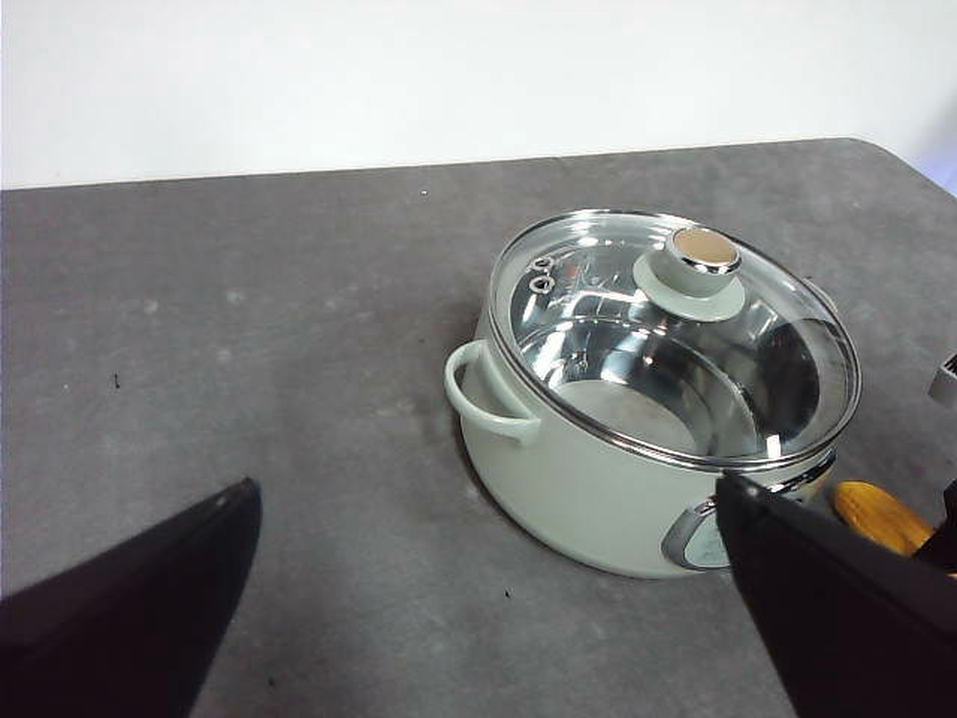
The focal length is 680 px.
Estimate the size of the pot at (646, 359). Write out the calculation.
Actual span ≈ 22.5 cm
Opposite edges: (481, 312), (822, 482)
Span in pixels = sqrt((822 - 481)^2 + (482 - 312)^2) = 381 px
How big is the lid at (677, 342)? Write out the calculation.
Actual span ≈ 23.3 cm
Opposite edges: (497, 265), (850, 417)
Span in pixels = sqrt((850 - 497)^2 + (417 - 265)^2) = 384 px
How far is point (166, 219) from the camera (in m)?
0.66
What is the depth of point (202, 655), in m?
0.09
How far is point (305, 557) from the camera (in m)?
0.43
